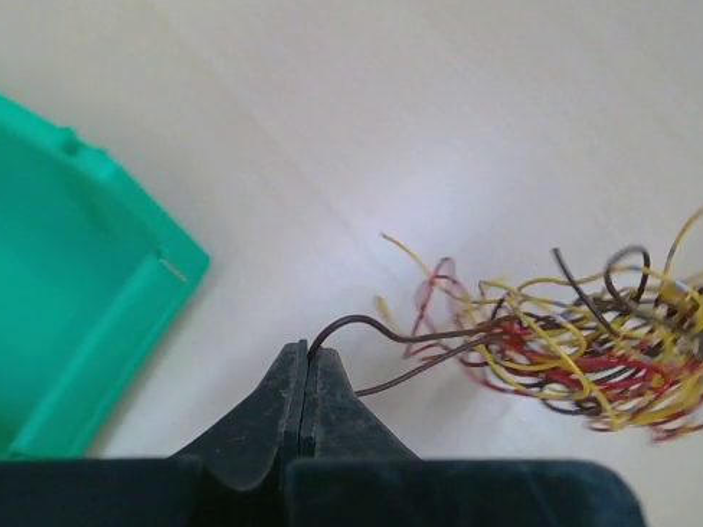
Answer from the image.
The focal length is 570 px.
[request] Could you figure out which of the point at x=5, y=251 and the point at x=300, y=163 is farther away?
[reply] The point at x=300, y=163.
[request] Could you figure out which of the point at x=395, y=89 and the point at x=222, y=254 is farther away?
[reply] The point at x=395, y=89.
[request] Check whether the distance from the camera to the point at x=262, y=20 exceeds 5 inches. Answer yes or no.
[reply] Yes.
[request] Looking at this photo, what's the depth of the point at x=350, y=212?
[reply] Approx. 11.7 inches.
[request] Camera-to-point at x=298, y=284 range?
[reply] Approx. 11.1 inches.
